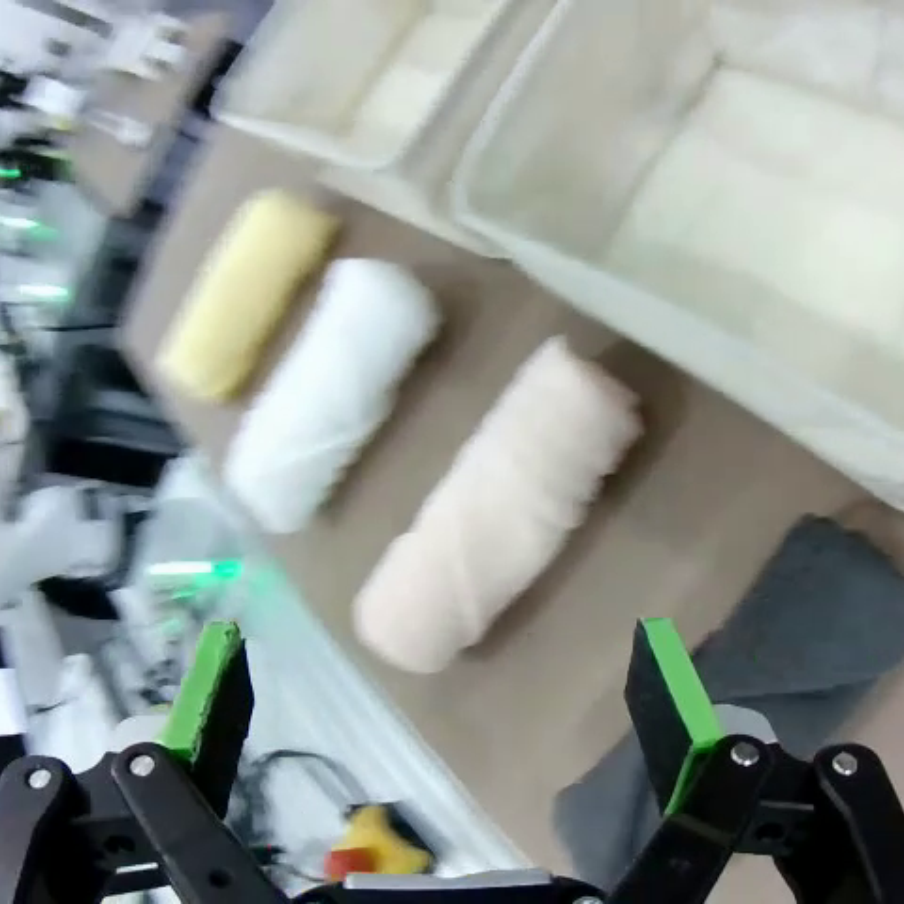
[request] Hey, how wide's the cream-pink towel at x=501, y=500? Round it.
[reply] 8 centimeters
[request] how long the cream-pink towel at x=501, y=500 in real life
Round it.
[reply] 21 centimeters
